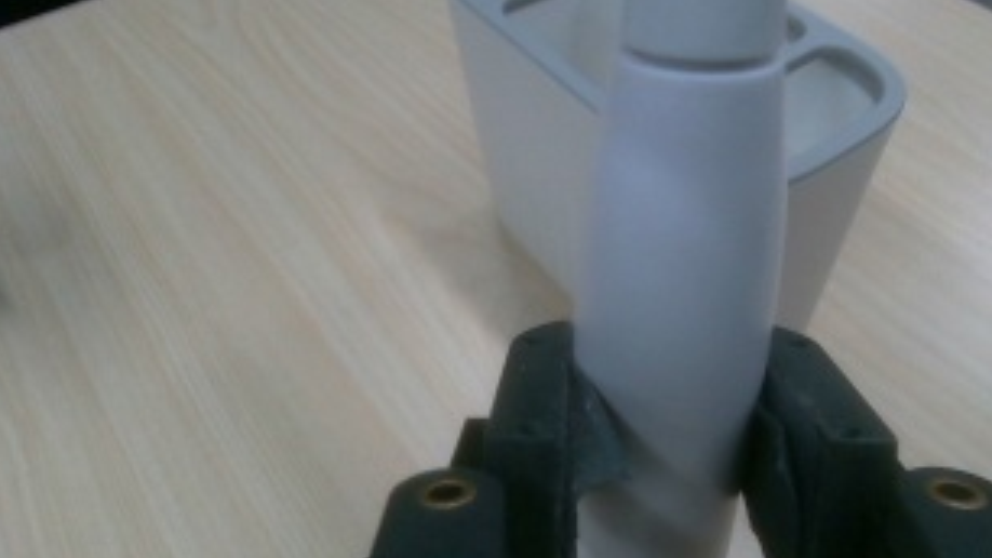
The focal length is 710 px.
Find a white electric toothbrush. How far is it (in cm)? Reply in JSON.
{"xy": [685, 283], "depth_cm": 7.8}
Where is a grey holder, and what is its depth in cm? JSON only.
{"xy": [555, 121], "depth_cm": 20.5}
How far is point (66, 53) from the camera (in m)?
0.40
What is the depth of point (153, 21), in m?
0.41
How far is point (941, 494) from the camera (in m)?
0.07
